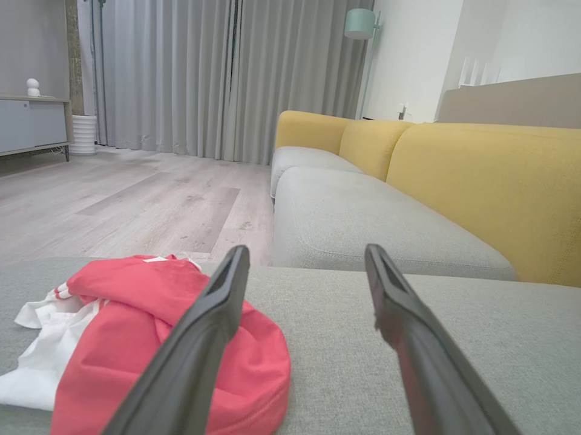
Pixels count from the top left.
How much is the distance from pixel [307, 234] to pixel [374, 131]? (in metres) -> 1.450 metres
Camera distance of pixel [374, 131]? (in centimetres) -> 191.7 centimetres
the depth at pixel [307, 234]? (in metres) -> 0.696 metres
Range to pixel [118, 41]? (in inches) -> 124.4 inches
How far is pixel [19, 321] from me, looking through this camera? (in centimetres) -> 27.8 centimetres
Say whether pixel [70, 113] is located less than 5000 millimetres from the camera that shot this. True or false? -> true
